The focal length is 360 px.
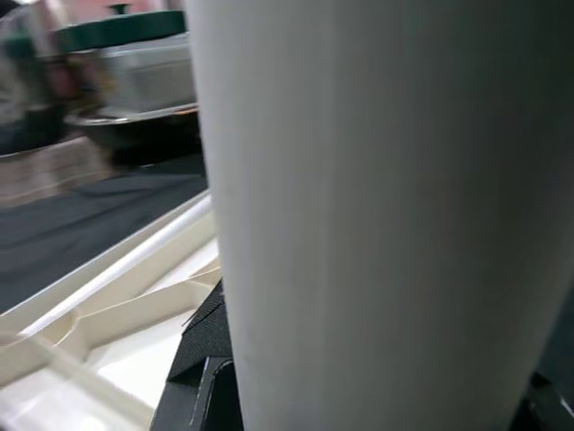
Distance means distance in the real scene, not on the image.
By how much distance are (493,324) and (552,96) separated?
0.098 ft

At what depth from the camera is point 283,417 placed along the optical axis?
62mm

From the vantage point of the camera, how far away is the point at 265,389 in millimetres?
61

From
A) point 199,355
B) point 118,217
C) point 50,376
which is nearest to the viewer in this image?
point 199,355

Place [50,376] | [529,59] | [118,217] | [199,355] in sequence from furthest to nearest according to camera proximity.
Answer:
[118,217], [50,376], [199,355], [529,59]

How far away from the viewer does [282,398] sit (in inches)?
2.36

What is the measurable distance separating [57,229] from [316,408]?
22.01 inches

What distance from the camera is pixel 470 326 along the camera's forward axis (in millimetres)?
49

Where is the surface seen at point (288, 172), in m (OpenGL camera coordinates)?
(0.000, 0.005, -0.045)

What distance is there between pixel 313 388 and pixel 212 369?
0.02 m

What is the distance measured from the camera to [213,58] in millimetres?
46

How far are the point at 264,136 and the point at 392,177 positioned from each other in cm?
1.6

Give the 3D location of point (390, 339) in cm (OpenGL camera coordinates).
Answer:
(1.5, -1.8, -5.0)

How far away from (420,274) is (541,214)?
0.02m

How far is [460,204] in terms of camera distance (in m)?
0.04

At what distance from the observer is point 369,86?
4.1 centimetres

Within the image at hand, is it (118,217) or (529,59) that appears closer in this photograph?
(529,59)

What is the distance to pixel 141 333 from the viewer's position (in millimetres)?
309

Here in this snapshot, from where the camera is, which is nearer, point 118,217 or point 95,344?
point 95,344

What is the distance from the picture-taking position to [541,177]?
0.140ft

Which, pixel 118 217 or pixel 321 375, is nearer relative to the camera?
pixel 321 375

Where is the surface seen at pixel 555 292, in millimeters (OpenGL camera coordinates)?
(38, -11, -51)
